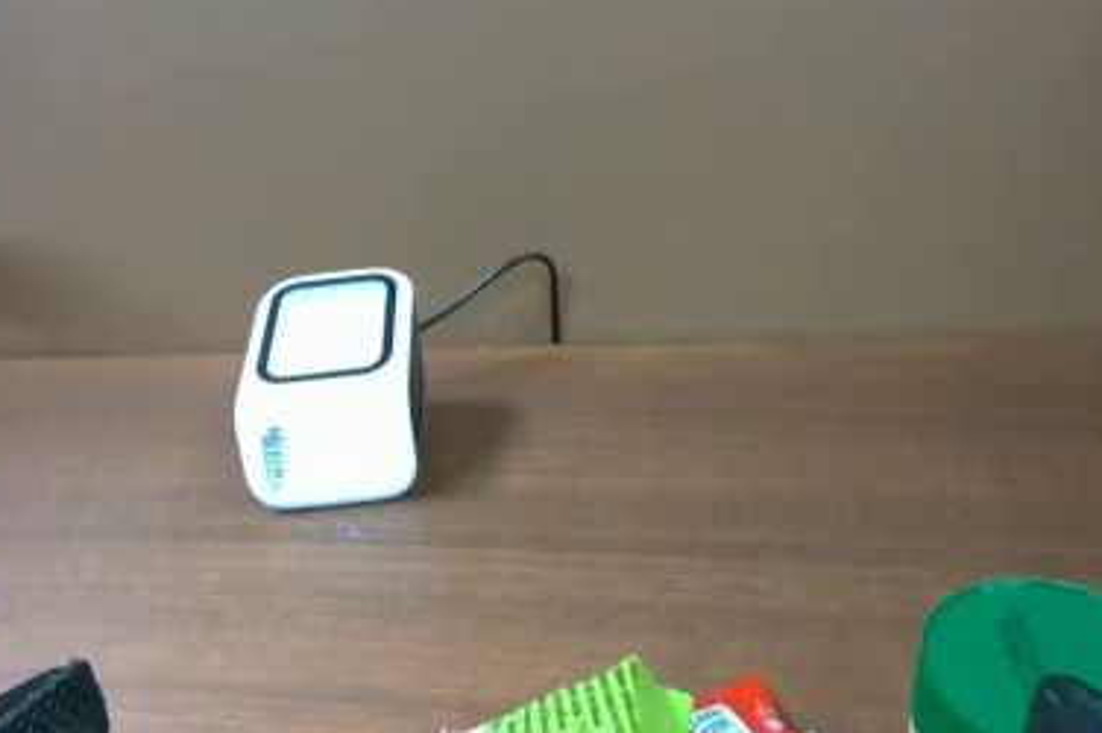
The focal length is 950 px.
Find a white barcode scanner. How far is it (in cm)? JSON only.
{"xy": [326, 403], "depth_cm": 47.0}
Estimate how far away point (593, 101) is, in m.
0.574
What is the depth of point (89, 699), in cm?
9.2
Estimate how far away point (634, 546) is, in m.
0.435
